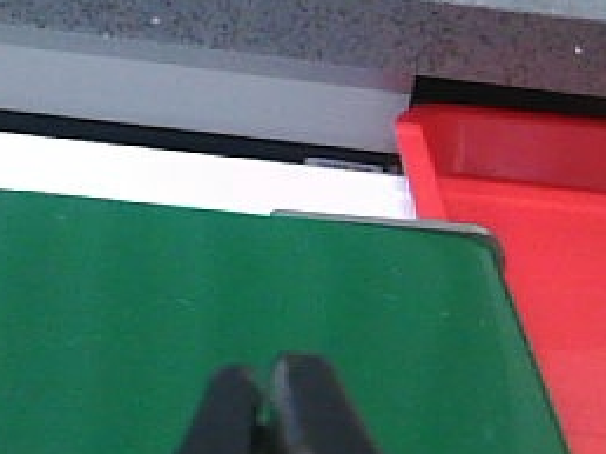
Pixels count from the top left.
### The spot at (x=163, y=222) vs the spot at (x=438, y=443), which is nearer the lens?
the spot at (x=438, y=443)

### What's the 3D distance the spot at (x=510, y=398) to the spot at (x=438, y=443) in centimeters? No need to be exact. Write numbers in words.
three centimetres

### Work out how far the spot at (x=172, y=123) is from the camera's viewpoint. (Unit: centimeters) No need to be exact. Write numbers in words.
fifty-six centimetres

### Under 50 centimetres from the camera, the spot at (x=510, y=398)?
yes

### Has the spot at (x=588, y=255) got more than 23 centimetres of space between it and the camera?
yes

### what depth is the spot at (x=532, y=125) at
(Unit: centimeters) No need to be exact. Write numbers in words.
fifty-five centimetres

### How far is the spot at (x=29, y=389) from me, looking through this camera in centimeters? No need to be exact. Write numbers in words.
twenty-nine centimetres

